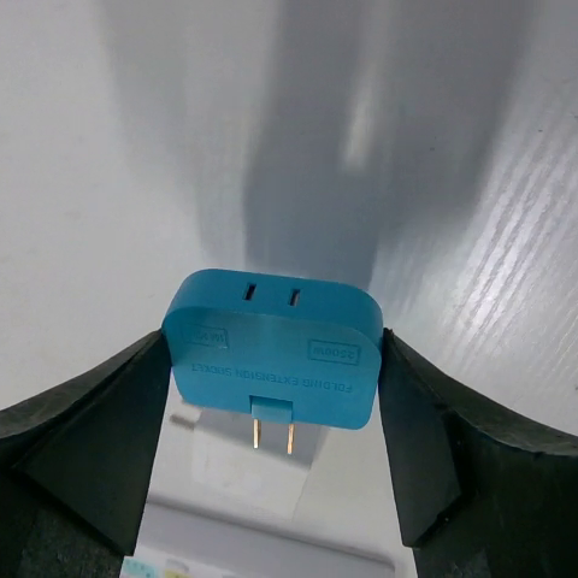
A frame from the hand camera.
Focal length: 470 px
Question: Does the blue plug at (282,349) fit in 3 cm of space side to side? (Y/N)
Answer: N.

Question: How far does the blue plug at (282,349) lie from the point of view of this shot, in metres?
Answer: Approx. 0.131 m.

